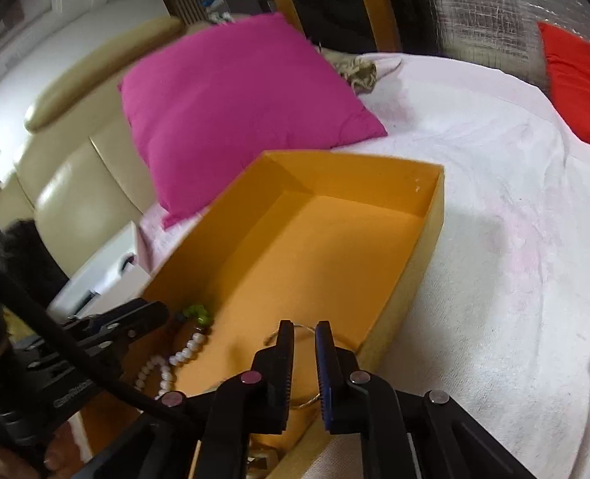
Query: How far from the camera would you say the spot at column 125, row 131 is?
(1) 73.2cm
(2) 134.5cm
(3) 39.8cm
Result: 3
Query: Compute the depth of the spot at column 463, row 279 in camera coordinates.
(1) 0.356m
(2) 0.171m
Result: 2
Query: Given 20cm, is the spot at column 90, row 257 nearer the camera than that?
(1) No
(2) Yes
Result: 1
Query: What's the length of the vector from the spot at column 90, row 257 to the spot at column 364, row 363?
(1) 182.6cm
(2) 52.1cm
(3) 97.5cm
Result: 2
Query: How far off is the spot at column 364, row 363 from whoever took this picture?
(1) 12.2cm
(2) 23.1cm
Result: 1
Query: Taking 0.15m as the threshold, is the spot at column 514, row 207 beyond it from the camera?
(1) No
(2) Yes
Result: 2
